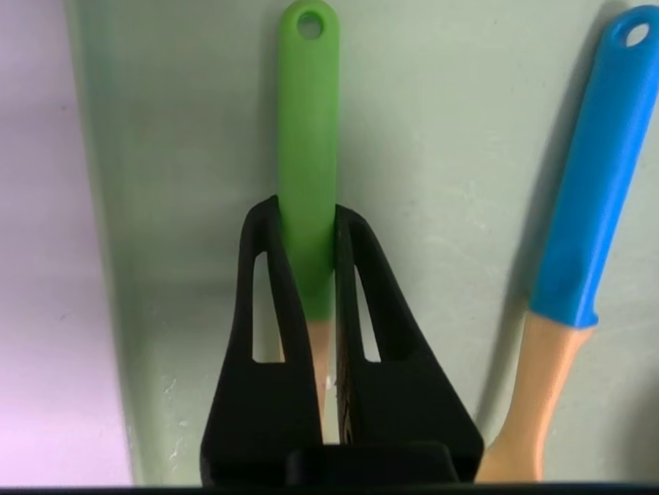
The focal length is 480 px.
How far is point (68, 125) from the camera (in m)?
0.128
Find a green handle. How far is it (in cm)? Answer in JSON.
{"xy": [307, 128], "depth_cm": 11.1}
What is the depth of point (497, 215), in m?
0.128
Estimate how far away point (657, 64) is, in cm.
10.7
